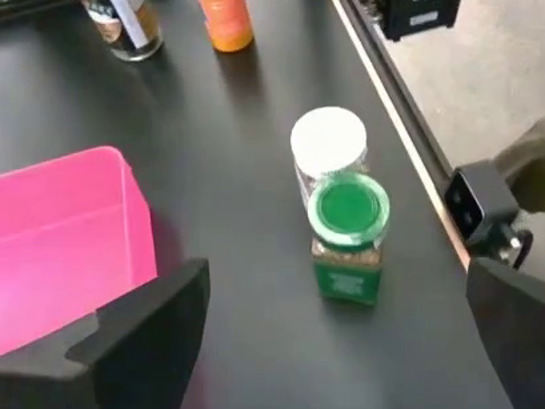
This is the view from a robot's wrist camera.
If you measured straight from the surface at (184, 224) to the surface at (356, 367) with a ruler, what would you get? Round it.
About 0.18 m.
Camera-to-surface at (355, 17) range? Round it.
About 0.46 m.
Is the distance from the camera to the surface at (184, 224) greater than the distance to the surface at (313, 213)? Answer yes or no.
Yes.
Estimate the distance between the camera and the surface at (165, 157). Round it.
About 0.41 m.
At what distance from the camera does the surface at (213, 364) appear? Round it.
About 0.31 m.
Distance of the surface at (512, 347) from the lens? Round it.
About 0.08 m.
